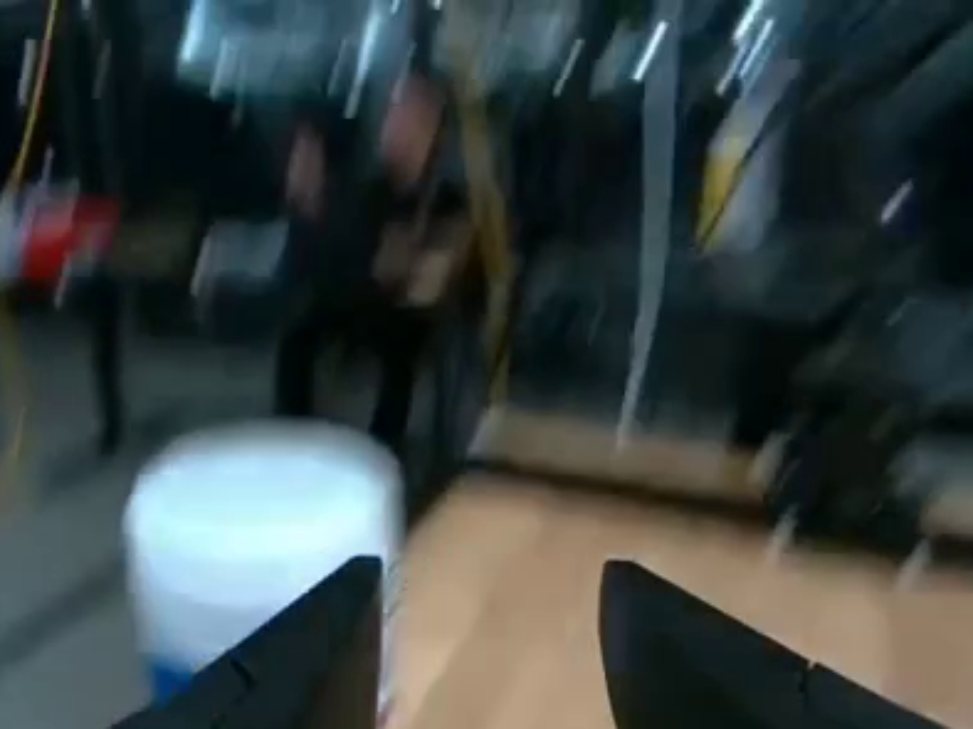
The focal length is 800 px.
Compute the distance along the gripper's forward axis from the finger tips to the jar located at [265, 535]. Roughly is fine. Spell it out. Answer: One hundred fifty-two millimetres.
side-to-side offset of the jar located at [265, 535] from fingertips
Roughly is fine. Spell it out. Answer: Sixty-two millimetres to the left.
